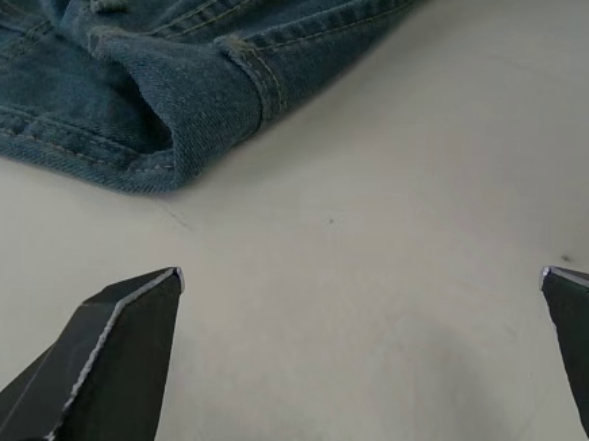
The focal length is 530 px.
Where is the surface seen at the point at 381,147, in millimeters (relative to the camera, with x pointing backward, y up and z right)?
(-192, 26, 31)

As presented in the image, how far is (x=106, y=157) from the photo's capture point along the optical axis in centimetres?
19.3

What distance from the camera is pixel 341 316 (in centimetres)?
14.5

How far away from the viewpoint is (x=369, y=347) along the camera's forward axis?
138 millimetres

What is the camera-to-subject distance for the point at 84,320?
0.247ft

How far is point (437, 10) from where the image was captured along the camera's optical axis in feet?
0.846

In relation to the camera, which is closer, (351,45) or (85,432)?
(85,432)

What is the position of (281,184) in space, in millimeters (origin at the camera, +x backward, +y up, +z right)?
(-180, 12, -4)

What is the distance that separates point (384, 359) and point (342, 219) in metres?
0.050

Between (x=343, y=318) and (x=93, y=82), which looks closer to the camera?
(x=343, y=318)

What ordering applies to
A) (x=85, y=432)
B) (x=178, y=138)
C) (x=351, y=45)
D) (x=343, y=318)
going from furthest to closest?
(x=351, y=45)
(x=178, y=138)
(x=343, y=318)
(x=85, y=432)

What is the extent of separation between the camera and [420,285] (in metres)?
0.150

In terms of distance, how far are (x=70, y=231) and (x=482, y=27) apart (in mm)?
197

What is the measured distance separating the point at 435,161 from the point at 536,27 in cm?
10.9

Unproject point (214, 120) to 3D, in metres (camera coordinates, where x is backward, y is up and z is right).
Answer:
(-0.188, 0.034, -0.028)

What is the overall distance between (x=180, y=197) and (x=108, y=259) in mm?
31

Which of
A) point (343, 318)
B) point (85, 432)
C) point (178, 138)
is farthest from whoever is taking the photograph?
point (178, 138)

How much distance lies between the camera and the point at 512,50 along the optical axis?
0.759ft

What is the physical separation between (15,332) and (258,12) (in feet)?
0.548

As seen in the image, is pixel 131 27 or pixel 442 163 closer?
pixel 442 163

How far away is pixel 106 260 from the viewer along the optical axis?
161mm

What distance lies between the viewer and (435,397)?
0.416ft

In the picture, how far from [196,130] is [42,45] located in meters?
0.104
